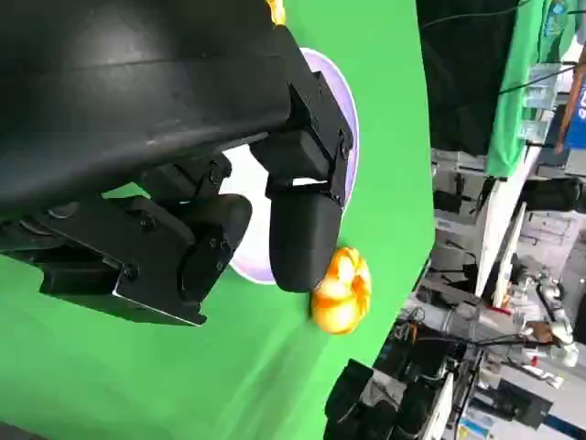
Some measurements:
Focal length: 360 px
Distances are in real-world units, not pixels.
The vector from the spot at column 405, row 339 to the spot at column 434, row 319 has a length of 0.28 metres.
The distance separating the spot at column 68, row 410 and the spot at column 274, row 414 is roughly 0.25 metres.
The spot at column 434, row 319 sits 2.63 metres from the camera.
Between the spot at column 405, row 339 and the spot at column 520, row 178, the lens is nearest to the spot at column 520, row 178.
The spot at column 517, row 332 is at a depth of 2.33 metres.
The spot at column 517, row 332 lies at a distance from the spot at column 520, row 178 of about 1.37 metres.
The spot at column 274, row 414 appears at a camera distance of 0.42 metres.
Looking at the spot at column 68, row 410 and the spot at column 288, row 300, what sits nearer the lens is the spot at column 68, row 410.
